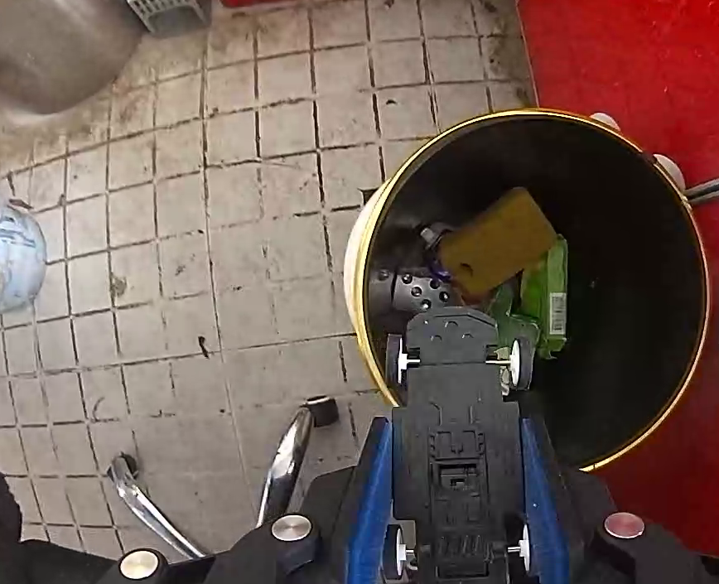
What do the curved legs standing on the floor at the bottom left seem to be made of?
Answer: They seem to be made of shiny, chrome-like metal.
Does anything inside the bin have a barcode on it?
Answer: Yes, a green packet in there has a barcode.
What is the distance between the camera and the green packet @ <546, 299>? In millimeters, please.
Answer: 457mm
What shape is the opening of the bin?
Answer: Round, like a circle.
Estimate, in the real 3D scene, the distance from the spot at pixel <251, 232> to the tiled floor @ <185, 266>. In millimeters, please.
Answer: 122mm
